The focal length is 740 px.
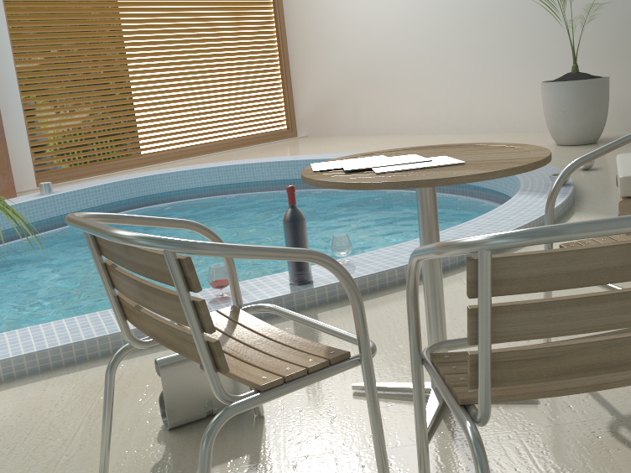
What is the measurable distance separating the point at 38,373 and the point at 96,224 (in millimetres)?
1484

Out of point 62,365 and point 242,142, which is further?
point 242,142

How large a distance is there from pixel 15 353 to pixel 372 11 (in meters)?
8.08

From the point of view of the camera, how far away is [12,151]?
7965mm

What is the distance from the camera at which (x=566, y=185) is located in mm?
4870

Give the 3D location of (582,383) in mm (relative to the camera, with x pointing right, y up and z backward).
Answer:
(520, -287, -1433)

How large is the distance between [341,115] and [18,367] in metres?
8.32

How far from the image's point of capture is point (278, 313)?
2100mm

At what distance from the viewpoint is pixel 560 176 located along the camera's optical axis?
7.74 ft

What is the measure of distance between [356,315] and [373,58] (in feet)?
28.9

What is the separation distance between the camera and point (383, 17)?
32.1ft

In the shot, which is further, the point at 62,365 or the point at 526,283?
the point at 62,365

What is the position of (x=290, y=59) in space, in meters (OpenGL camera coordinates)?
(-0.37, 2.64, -11.09)

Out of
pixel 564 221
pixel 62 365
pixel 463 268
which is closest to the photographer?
pixel 62 365

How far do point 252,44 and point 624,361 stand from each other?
10202 millimetres

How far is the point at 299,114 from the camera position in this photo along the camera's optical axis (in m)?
11.2

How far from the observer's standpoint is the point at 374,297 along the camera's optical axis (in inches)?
128

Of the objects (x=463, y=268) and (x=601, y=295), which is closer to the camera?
(x=601, y=295)

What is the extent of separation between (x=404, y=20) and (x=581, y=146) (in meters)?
3.38

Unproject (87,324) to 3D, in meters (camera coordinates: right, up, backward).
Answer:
(-0.92, -0.35, -3.07)

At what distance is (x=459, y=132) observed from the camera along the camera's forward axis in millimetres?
9411

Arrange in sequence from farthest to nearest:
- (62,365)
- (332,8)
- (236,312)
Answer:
1. (332,8)
2. (62,365)
3. (236,312)

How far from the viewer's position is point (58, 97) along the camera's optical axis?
881 cm
